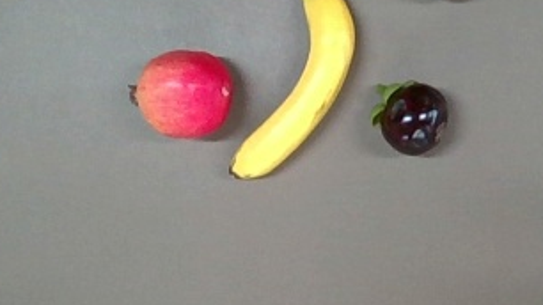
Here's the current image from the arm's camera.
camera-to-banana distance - 23.2 inches.
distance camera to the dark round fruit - 22.4 inches.
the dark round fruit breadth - 2.1 inches.
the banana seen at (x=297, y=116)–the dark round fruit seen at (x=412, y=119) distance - 3.9 inches.
